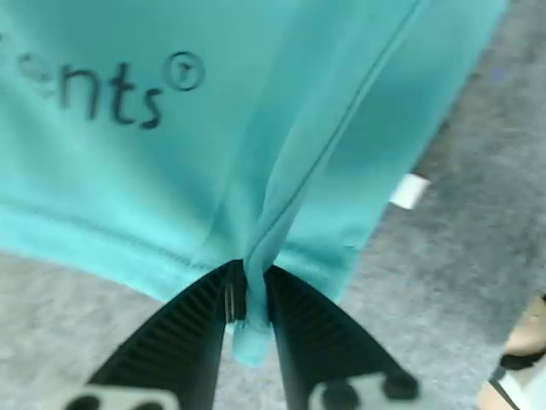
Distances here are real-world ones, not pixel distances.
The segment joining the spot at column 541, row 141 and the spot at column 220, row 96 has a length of 5.1 inches.
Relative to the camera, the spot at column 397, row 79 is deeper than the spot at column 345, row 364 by 1.9 inches.
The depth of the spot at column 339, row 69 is 5.2 inches.
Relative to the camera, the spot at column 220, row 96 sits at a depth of 5.3 inches.
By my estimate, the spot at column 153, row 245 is 6.0 inches from the camera.
